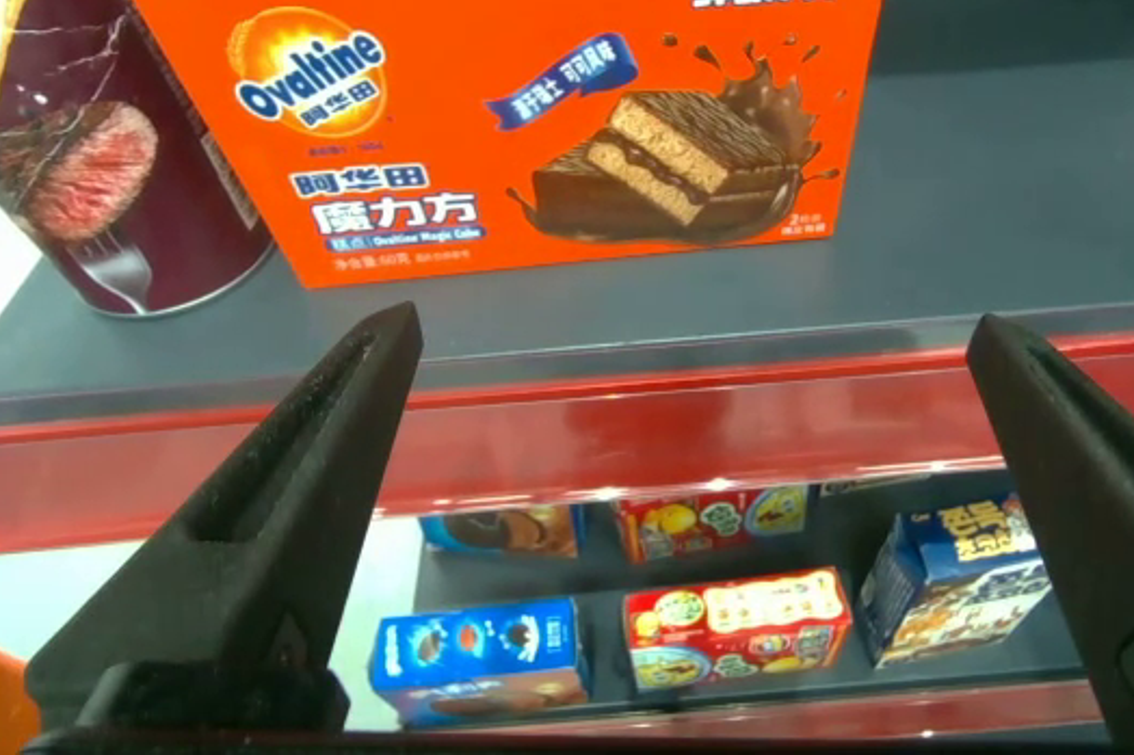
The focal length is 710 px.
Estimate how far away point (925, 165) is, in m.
0.25
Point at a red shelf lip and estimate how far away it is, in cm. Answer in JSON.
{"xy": [661, 418], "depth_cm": 20.2}
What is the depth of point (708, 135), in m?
0.19
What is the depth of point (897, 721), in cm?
50.6
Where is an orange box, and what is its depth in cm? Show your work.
Position in the image: (531, 117)
Edges: (213, 131), (853, 131)
Span in the image = 853 - 213 = 640 px
Actual span ≈ 16.8 cm
Depth = focal length · actual span / span in the image = 710 · 16.8 / 640 = 18.6 cm
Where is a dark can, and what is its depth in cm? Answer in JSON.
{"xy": [96, 171], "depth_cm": 18.6}
